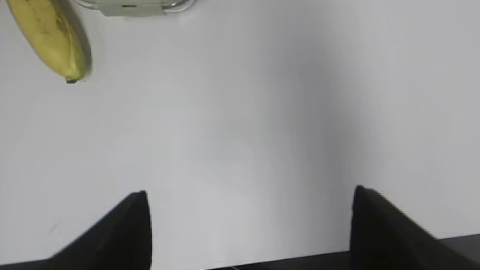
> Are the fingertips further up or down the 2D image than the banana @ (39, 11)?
Down.
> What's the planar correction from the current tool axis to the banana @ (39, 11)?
Left 15.8 cm, up 2.7 cm.
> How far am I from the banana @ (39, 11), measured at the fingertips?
28.5 cm.
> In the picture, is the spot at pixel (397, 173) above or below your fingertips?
Above.
